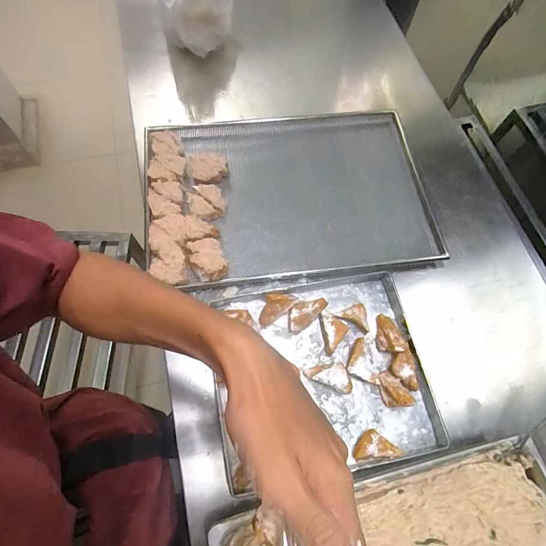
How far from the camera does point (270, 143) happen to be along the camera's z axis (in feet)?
2.934

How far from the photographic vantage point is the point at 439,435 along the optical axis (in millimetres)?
593

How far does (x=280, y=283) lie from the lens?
680 mm

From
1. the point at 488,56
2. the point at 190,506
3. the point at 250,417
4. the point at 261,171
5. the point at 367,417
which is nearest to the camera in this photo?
the point at 250,417

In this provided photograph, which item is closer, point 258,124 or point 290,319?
point 290,319

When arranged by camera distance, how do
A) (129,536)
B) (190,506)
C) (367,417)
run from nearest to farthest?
1. (129,536)
2. (367,417)
3. (190,506)

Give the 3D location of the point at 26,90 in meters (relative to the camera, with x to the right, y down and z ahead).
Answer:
(-1.455, -1.073, 2.018)

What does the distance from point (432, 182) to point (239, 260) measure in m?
0.547

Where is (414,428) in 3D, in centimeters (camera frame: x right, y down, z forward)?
(25.2, 27.7, 60.9)

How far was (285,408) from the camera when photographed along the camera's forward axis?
8.62 inches

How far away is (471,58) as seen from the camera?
1.917 meters

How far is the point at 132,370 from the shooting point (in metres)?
1.374

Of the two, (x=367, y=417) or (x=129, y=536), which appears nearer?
(x=129, y=536)

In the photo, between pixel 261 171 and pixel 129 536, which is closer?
pixel 129 536

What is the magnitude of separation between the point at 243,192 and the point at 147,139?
0.871 feet

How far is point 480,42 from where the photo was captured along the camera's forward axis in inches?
72.29

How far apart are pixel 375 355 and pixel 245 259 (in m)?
0.318

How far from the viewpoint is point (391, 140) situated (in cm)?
87.6

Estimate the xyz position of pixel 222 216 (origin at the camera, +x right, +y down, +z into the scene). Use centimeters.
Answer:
(-11.0, -12.3, 74.9)

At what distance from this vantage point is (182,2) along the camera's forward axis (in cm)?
82.9

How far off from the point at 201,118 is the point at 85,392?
0.698 m

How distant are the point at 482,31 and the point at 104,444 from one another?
239.6 centimetres

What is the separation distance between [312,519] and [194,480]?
1013 millimetres
